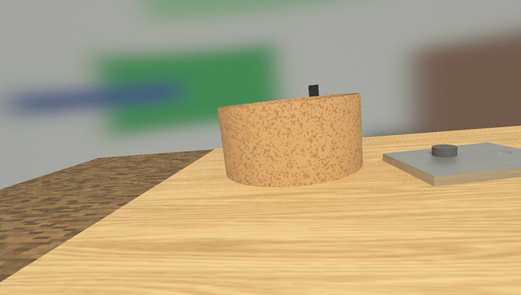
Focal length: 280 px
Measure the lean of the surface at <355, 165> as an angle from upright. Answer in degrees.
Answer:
1
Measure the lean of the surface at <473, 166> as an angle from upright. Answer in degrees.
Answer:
90
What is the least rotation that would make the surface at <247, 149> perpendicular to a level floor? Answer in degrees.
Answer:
0
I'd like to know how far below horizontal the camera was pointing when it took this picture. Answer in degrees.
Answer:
10
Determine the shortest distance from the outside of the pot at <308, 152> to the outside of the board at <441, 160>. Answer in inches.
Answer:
1.1
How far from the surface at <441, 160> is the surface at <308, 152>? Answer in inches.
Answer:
6.6
